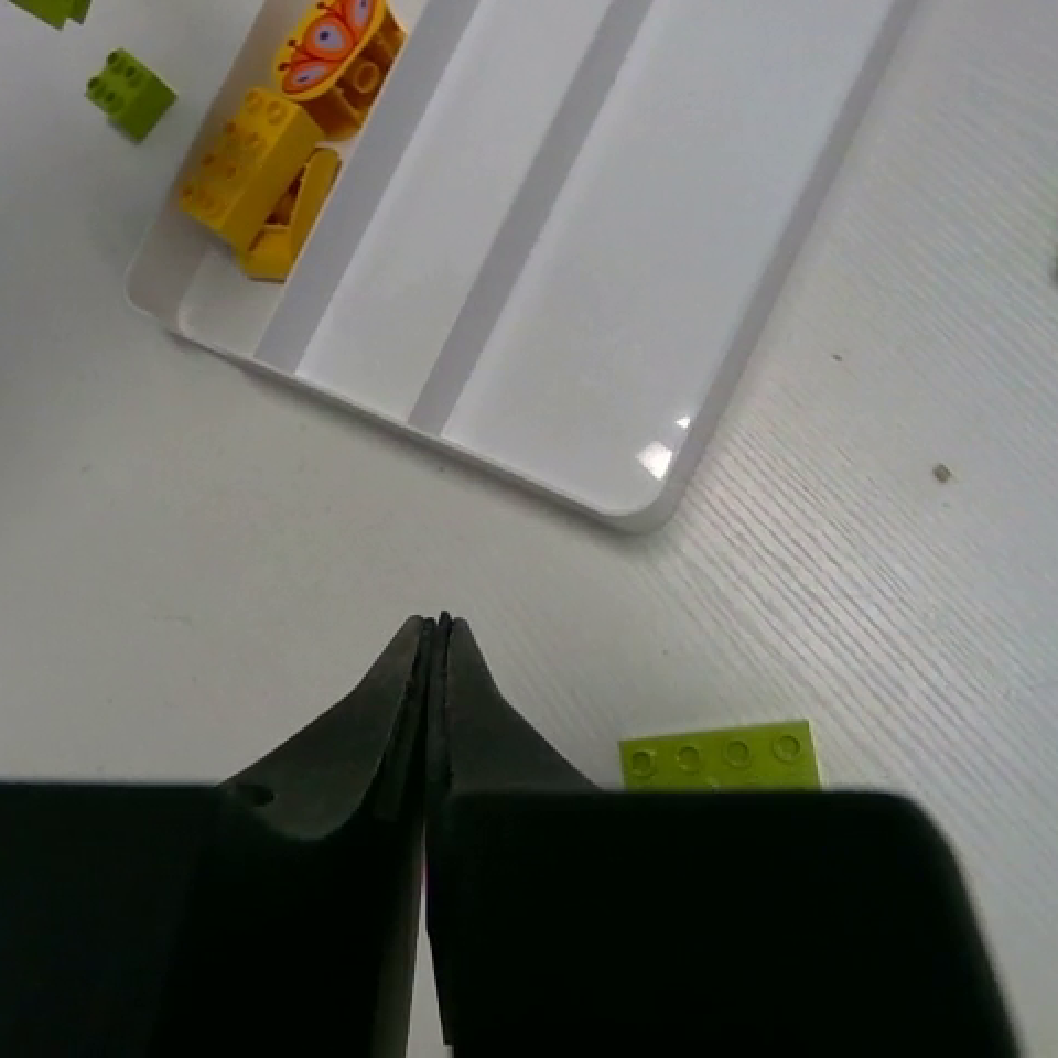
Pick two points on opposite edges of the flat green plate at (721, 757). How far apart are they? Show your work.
Physical size ~ 6.3 cm
Edges: (620, 757), (814, 753)
Apparent size = sqrt((814 - 620)**2 + (757 - 753)**2) = 194 px
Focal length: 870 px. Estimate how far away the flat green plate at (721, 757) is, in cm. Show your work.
Depth = focal length * physical size / apparent size = 870 * 6.3 / 194 = 28.3 cm
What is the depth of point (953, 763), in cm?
28.1
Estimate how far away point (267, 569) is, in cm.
38.0
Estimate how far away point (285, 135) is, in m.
0.366
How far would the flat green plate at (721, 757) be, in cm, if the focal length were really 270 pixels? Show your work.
Depth = focal length * physical size / apparent size = 270 * 6.3 / 194 = 8.8 cm
